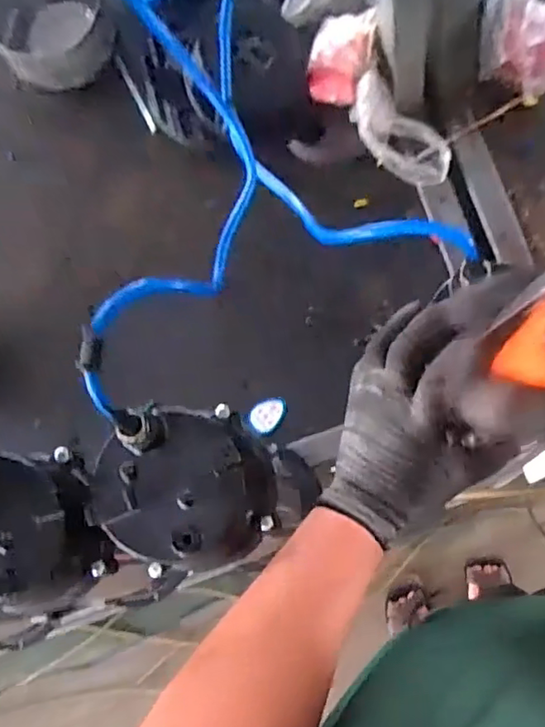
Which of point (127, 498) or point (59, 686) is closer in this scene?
point (127, 498)

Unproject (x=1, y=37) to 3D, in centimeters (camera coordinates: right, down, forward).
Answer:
(-28.3, -33.4, 86.8)

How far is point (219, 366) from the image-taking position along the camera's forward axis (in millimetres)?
745

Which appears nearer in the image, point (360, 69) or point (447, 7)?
point (447, 7)

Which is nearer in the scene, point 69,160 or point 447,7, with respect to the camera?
point 447,7

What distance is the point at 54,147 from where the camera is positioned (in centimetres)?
87.2

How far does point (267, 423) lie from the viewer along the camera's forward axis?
0.69m

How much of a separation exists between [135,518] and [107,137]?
561 mm

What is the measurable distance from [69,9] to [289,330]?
0.45 m

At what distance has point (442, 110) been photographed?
0.74 metres

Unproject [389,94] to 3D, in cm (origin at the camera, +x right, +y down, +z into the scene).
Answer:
(13.9, -26.7, 71.8)

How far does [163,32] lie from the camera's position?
52.8 centimetres

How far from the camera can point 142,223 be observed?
78.4 cm

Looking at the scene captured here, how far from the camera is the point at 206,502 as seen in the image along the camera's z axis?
1.399 ft

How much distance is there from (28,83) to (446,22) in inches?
19.43

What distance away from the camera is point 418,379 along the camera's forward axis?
40.3cm

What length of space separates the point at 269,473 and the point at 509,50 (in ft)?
1.79

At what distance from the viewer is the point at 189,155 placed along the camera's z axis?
0.81m

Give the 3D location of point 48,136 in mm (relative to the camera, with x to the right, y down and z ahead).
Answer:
(-249, -241, 878)

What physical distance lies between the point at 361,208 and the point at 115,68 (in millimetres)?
329

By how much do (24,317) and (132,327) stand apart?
161 mm

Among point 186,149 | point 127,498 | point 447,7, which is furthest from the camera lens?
point 186,149

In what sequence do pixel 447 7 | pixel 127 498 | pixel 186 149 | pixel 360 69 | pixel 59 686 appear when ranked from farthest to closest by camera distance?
pixel 59 686 → pixel 186 149 → pixel 360 69 → pixel 447 7 → pixel 127 498
